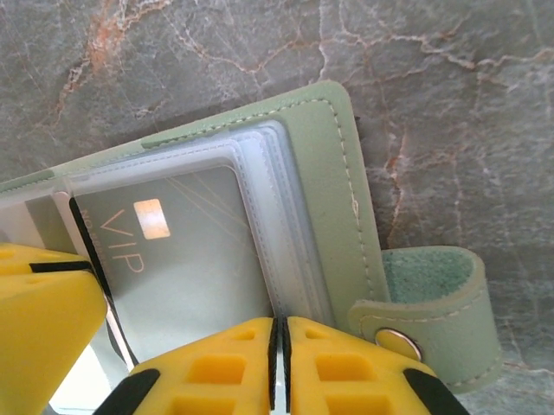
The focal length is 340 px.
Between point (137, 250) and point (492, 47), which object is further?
point (137, 250)

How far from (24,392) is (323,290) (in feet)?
0.234

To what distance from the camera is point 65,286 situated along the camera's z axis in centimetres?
8.8

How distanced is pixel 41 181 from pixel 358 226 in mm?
97

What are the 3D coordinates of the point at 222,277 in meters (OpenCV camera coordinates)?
(-0.016, 0.020, 0.093)

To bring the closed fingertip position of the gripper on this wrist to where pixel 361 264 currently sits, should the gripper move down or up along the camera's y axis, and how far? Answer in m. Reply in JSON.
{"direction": "up", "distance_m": 0.021}

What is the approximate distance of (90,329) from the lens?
9.4cm

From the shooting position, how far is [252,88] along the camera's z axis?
0.270 feet

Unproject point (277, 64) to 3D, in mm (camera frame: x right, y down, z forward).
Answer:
(-1, -33, 79)

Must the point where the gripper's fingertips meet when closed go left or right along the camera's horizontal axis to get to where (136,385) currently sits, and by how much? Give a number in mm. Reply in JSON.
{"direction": "left", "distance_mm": 26}

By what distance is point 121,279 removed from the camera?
102 millimetres

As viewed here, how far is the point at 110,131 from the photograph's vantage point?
102 millimetres

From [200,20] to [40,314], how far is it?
81 millimetres

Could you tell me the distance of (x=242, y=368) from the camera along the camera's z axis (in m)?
0.067

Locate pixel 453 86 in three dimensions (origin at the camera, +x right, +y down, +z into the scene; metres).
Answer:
(0.035, -0.024, 0.068)

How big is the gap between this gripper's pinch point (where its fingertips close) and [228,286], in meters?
0.019

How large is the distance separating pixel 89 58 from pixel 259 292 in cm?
8.2

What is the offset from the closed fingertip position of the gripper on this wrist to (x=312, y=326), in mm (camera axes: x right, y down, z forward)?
(7, -6, -11)

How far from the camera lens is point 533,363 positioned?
7.9 cm

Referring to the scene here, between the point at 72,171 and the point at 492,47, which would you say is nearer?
the point at 492,47

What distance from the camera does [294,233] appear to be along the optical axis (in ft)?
0.272

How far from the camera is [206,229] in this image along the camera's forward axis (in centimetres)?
9.0

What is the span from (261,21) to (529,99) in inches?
2.27
